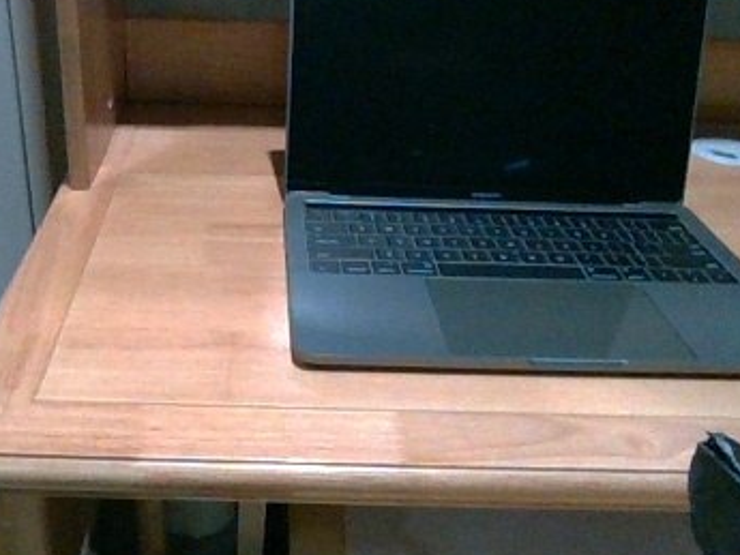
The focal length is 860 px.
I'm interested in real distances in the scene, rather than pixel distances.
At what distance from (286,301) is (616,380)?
180 mm

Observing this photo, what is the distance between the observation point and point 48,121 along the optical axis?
65.4 centimetres

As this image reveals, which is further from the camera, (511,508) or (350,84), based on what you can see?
(350,84)

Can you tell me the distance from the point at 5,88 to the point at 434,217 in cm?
33.2

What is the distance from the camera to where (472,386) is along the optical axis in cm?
42.6

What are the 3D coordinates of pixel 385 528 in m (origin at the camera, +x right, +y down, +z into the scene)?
(0.007, 0.120, 0.413)

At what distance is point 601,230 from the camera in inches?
22.99

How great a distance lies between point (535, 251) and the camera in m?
0.551

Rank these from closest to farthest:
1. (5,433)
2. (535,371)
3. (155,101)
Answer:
(5,433), (535,371), (155,101)

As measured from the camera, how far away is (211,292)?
0.486 m

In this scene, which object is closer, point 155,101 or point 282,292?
point 282,292

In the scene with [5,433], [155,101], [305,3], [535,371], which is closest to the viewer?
[5,433]

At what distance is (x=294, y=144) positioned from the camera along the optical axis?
0.593 metres

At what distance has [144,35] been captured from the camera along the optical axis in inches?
29.57

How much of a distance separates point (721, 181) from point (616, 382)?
0.324m

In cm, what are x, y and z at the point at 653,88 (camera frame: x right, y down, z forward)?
(19.6, -13.2, 62.7)

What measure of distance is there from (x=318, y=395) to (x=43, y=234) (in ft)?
0.784

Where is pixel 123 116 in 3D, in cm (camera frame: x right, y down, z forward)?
(-21.6, -14.1, 73.1)

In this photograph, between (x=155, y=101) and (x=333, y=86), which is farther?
(x=155, y=101)

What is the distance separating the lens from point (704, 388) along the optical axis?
0.445 m

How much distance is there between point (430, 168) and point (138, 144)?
24.1 cm

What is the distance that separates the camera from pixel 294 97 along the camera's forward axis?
58.6cm

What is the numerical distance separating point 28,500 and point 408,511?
185 millimetres
